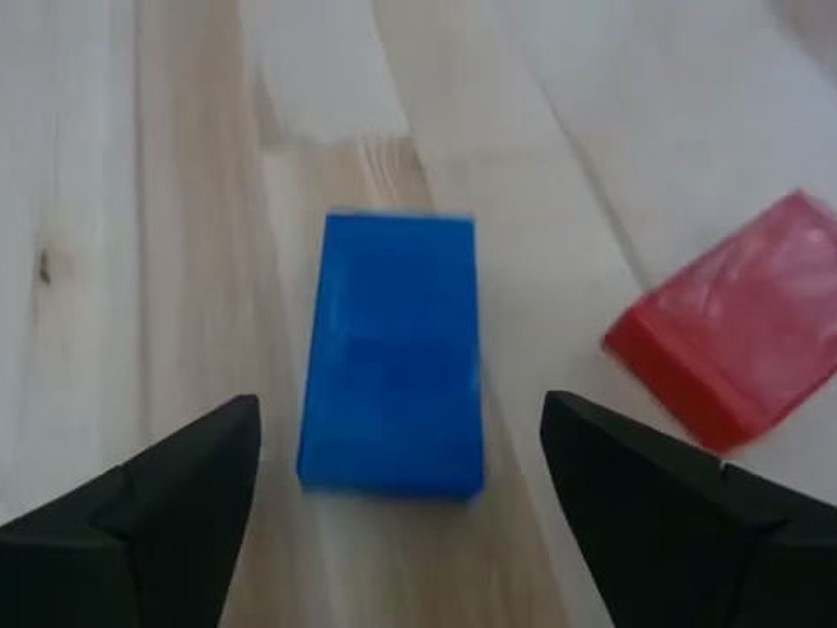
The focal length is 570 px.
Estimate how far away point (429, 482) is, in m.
0.102
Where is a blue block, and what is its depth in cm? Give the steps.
Location: (391, 349)
Edges: (310, 350), (479, 360)
Apparent size = √((479 - 310)² + (360 - 350)²) = 169 px
True size ≈ 3.4 cm
Depth = focal length × true size / apparent size = 570 × 3.4 / 169 = 11.5 cm
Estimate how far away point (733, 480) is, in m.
0.069
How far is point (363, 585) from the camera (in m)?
0.108
